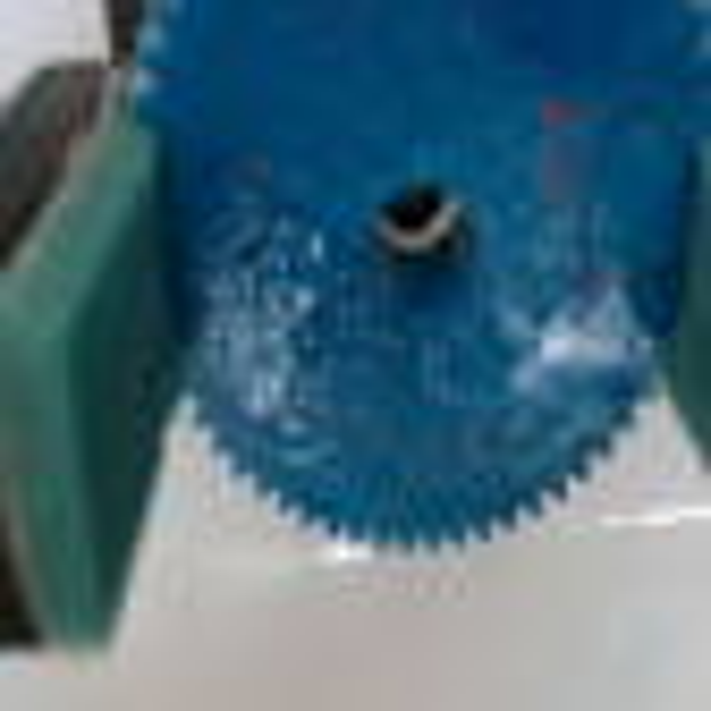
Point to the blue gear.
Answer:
[393,308]

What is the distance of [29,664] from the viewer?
16.98 inches

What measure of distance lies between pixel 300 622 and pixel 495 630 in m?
0.135

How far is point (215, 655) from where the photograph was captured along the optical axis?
433 millimetres

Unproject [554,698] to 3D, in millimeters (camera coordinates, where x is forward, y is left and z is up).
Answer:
(438, -147, -257)

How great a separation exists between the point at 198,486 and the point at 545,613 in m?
0.251

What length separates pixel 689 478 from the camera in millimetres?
400

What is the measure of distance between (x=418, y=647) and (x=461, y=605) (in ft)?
0.148

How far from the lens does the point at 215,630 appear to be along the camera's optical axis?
0.426m

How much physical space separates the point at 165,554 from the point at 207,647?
0.085 metres

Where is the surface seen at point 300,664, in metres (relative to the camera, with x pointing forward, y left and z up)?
(0.432, 0.042, -0.221)

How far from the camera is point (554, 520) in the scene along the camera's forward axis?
39.6 centimetres

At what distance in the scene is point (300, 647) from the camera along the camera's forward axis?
1.404 feet

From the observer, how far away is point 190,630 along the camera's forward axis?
42.6cm

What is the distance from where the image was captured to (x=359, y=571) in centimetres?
40.7
